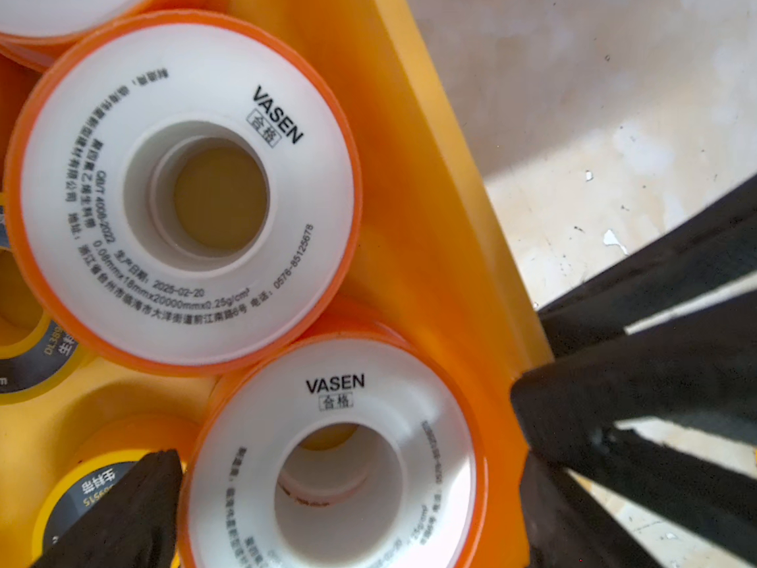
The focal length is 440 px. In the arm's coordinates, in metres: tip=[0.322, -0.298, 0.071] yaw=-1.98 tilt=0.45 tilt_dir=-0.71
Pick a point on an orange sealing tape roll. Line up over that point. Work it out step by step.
Orange sealing tape roll: at (333, 541)
Spot straight below the gripper: (328, 431)
Gap right in the picture ≈ 0.000 m
Gap up in the picture ≈ -0.017 m
Picture right, in the arm's axes = (cos(yaw), sin(yaw)) = (cos(-1.98), sin(-1.98)) = (-0.398, -0.917)
Picture up, in the arm's axes = (-sin(yaw), cos(yaw)) = (0.917, -0.398)
Move = gap right × picture right + gap up × picture up = 0.000 × (-0.398, -0.917) + (-0.017) × (0.917, -0.398) = (-0.016, 0.007) m
Goal = tip + move = (0.322, -0.298) + (-0.016, 0.007) = (0.306, -0.291) m
Length of the move = √((-0.016)² + 0.007²) = 0.017 m
Lined up to begin with (within 0.02 m)? 0.017 < 0.02, so yes
